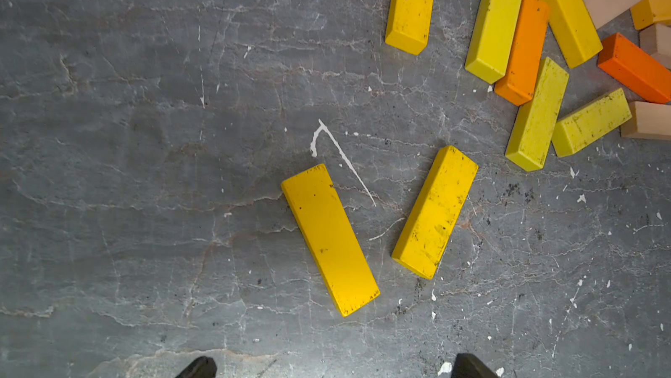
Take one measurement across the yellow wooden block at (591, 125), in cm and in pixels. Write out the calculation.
Actual size ≈ 3.0 cm
Edges: (581, 108), (599, 138)
Apparent size = √((599 - 581)² + (138 - 108)²) = 35 px
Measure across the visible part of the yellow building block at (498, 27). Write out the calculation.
Actual size ≈ 3.4 cm
Edges: (474, 22), (514, 31)
Apparent size = √((514 - 474)² + (31 - 22)²) = 41 px
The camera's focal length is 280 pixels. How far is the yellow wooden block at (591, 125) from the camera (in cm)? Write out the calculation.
Depth = focal length × actual size / apparent size = 280 × 3.0 / 35 = 24.0 cm
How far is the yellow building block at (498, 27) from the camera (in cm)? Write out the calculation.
Depth = focal length × actual size / apparent size = 280 × 3.4 / 41 = 23.2 cm
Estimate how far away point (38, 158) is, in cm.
15.4
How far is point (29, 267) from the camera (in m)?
0.150
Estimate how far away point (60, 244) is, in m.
0.154
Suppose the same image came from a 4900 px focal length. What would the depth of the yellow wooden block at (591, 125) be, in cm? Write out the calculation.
Depth = focal length × actual size / apparent size = 4900 × 3.0 / 35 = 420.0 cm
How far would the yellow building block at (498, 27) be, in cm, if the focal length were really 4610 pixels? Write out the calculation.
Depth = focal length × actual size / apparent size = 4610 × 3.4 / 41 = 382.3 cm
